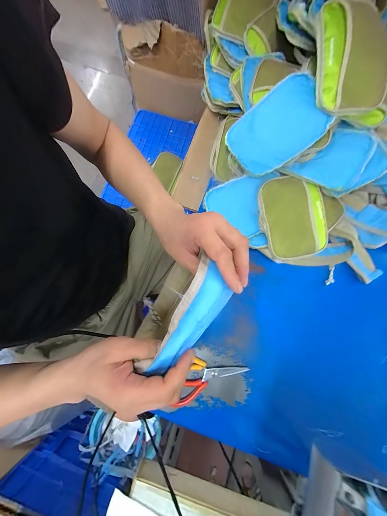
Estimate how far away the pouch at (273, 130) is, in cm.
39.4
